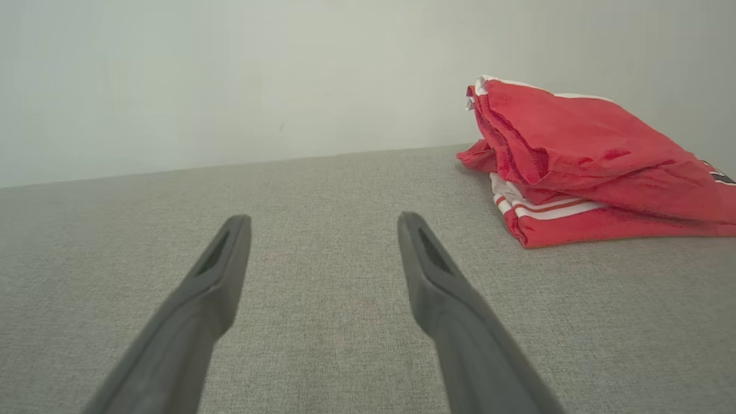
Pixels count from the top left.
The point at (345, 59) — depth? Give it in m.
0.59 meters.
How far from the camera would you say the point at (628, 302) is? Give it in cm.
24 centimeters.
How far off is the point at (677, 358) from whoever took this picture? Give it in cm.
20 centimeters.
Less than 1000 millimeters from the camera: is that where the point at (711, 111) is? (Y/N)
Y.
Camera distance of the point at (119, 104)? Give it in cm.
60 centimeters.
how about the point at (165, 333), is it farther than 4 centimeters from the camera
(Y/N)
Y.
